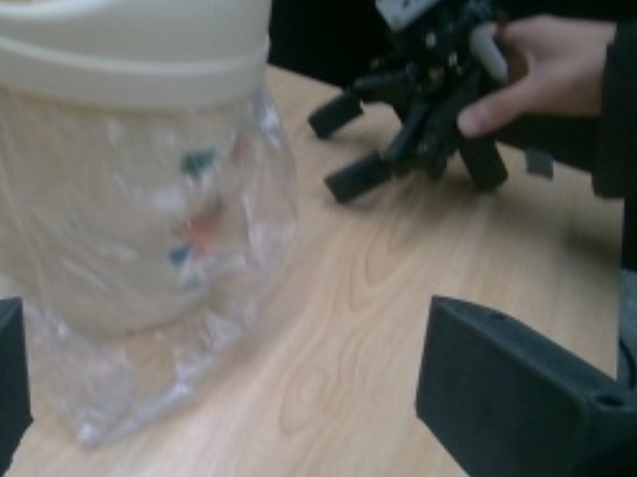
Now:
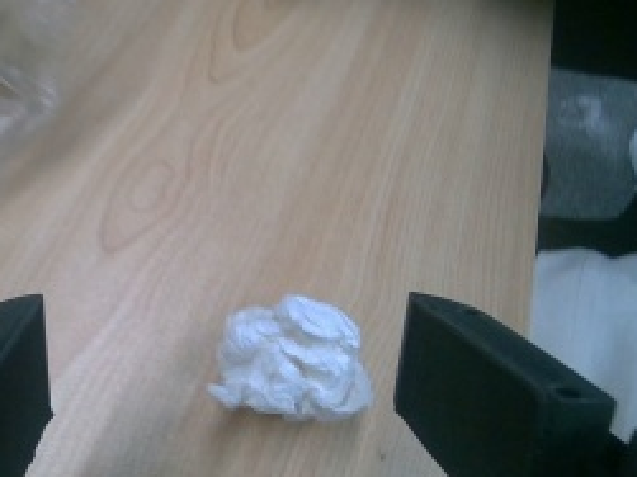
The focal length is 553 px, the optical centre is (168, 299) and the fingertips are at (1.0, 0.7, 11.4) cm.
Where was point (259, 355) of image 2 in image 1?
out of view
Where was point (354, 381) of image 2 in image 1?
out of view
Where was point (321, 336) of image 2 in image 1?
out of view
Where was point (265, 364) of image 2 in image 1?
out of view
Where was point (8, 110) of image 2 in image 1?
[229, 329]
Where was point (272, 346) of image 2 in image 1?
out of view
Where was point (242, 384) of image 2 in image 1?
out of view
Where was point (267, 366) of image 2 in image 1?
out of view
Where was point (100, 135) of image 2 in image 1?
[275, 344]
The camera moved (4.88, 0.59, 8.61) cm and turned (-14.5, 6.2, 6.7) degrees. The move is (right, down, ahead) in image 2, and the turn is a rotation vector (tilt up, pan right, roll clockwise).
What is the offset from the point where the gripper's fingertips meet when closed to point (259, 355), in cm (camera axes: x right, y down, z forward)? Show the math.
In image 1: out of view, so can't triangulate
Depth by eye ≈ 14.1 cm
Right of the camera = (x - centre x) * depth / focal length = (259 - 168) * 14.1 / 553 = 2.3 cm
Down from the camera = (y - centre y) * depth / focal length = (355 - 299) * 14.1 / 553 = 1.4 cm
Offset = (right, down, depth) - fingertips = (2.3, 1.4, 14.1) - (1.0, 0.7, 11.4) = (1.3, 0.7, 2.7) cm
Between the fingers? no
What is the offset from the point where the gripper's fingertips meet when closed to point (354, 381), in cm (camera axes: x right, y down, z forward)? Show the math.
In image 1: out of view, so can't triangulate
Depth by eye ≈ 14.6 cm
Right of the camera = (x - centre x) * depth / focal length = (354 - 168) * 14.6 / 553 = 4.9 cm
Down from the camera = (y - centre y) * depth / focal length = (381 - 299) * 14.6 / 553 = 2.2 cm
Offset = (right, down, depth) - fingertips = (4.9, 2.2, 14.6) - (1.0, 0.7, 11.4) = (3.9, 1.5, 3.2) cm
Between the fingers? no
